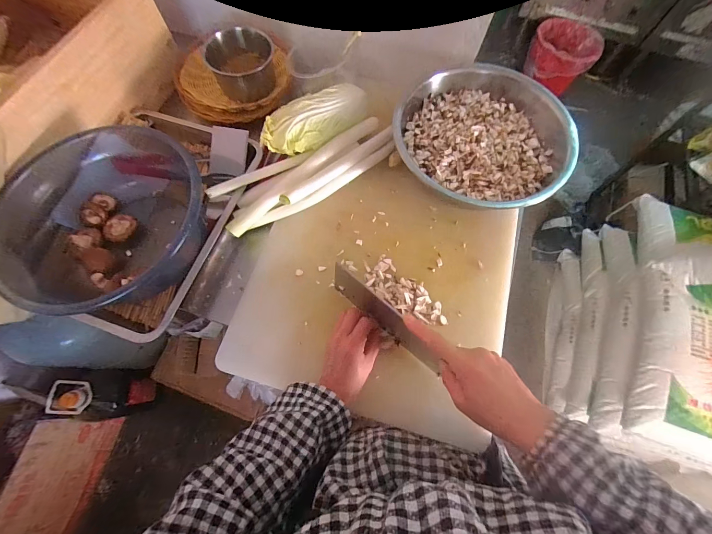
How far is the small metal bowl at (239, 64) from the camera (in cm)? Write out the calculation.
Edges: (239, 26), (239, 103)
True size ≈ 15.3 cm
Size in pixels = 103 − 26 = 77 px
Focal length ≈ 310 px
Depth = focal length × true size ÷ size in pixels = 310 × 15.3 ÷ 77 = 61.6 cm
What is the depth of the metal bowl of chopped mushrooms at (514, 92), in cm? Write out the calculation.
Edges: (393, 138), (579, 138)
True size ≈ 33.5 cm
Size in pixels = 579 − 393 = 186 px
Depth = focal length × true size ÷ size in pixels = 310 × 33.5 ÷ 186 = 55.8 cm
